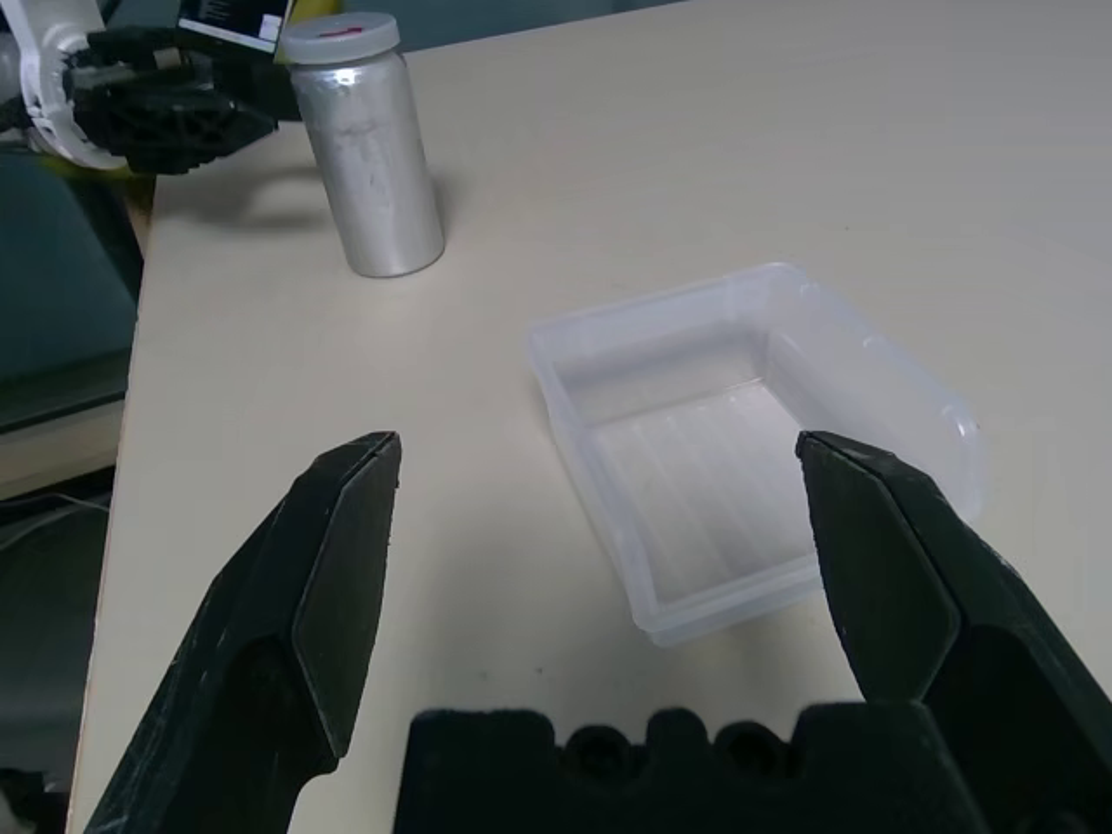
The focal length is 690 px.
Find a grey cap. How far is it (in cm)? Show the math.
Position in the image: (353, 35)
Edge pixels: (282, 47), (396, 29)
Span in the image = sqrt((396 - 282)**2 + (47 - 29)**2) = 115 px
Actual span ~ 5.0 cm
Depth = focal length * actual span / span in the image = 690 * 5.0 / 115 = 30.0 cm
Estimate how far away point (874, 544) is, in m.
0.097
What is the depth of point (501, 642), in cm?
21.4
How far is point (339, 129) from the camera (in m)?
0.319
